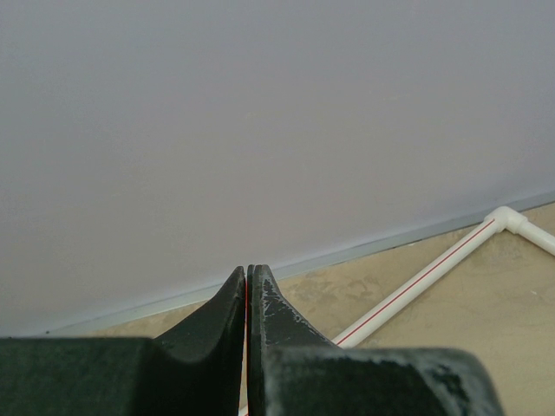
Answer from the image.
Depth of the point at (553, 51) from the viewer, in mm? Leave out the unit.
495
Looking at this photo, what's the depth of the point at (19, 39), in mm? Leave out the unit.
322
Guess how far the point at (522, 294) is from the lens. Give it in mm. Leave out the unit.
549
What depth does the camera see the point at (309, 24) at, in mm? Leave out the unit.
381
What is the depth value of the point at (302, 100), in mm? Leave out the unit.
438
How far back is the point at (64, 115) relative to the point at (292, 333), as seen by the camera, in mm? Leave out the unit.
295
Any idea how far the point at (64, 115) is from the point at (292, 333), in mm? Leave out the unit.
388
